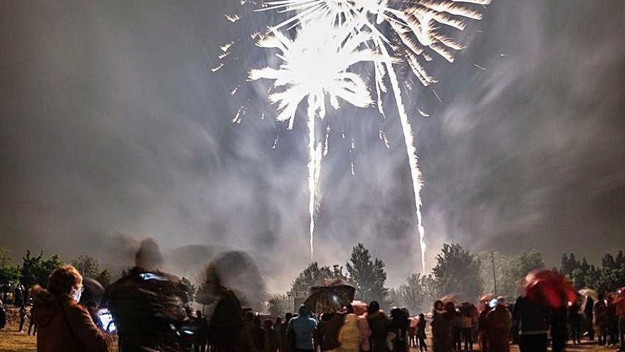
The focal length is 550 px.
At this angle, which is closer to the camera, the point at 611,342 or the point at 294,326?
the point at 294,326

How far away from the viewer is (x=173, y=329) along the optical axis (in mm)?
4730

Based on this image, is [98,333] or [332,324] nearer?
[98,333]

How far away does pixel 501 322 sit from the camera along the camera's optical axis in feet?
27.8

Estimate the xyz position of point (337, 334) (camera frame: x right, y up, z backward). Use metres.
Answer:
(0.32, -2.08, -7.28)

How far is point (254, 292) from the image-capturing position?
1105 centimetres

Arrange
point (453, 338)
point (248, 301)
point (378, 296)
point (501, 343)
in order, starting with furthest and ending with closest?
point (378, 296), point (453, 338), point (248, 301), point (501, 343)

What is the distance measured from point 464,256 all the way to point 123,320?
5680cm

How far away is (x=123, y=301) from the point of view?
15.1 ft

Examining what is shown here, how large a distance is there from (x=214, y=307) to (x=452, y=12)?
42.7ft

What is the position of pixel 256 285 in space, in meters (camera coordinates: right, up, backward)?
(-1.11, -2.19, -11.06)

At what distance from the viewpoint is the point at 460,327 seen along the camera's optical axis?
1340cm

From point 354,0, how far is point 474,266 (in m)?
45.7

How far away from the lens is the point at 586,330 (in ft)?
52.5

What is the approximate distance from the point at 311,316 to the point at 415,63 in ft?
38.0

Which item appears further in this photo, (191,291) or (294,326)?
(191,291)

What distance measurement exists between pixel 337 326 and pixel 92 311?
385 centimetres

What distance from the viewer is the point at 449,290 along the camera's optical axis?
60.6 m

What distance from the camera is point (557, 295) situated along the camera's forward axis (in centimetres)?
673

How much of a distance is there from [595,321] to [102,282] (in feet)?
37.0

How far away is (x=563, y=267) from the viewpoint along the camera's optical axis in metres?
38.7

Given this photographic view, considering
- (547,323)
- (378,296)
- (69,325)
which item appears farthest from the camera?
(378,296)

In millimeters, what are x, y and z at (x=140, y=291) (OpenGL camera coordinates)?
(-1423, -956, -4570)
